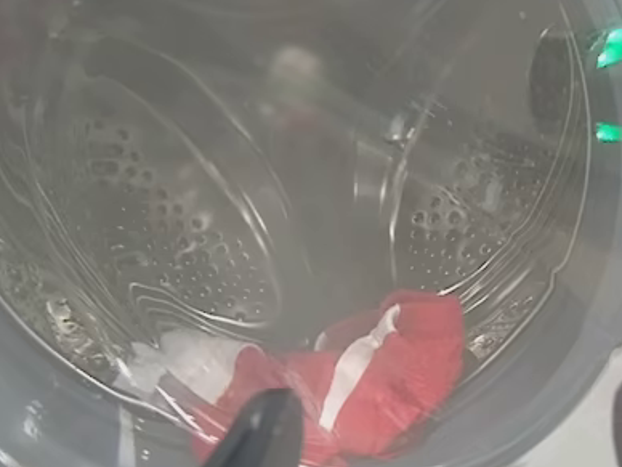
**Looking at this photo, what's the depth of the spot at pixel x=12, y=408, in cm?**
That's 33.9 cm.

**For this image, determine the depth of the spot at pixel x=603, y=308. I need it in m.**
It's about 0.309 m away.

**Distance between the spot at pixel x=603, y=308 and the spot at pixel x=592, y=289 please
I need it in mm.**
The distance is about 9 mm.

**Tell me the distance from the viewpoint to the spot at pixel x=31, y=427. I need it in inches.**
It's about 13.4 in away.

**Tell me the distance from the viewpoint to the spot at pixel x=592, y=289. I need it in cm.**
It's about 31.0 cm away.

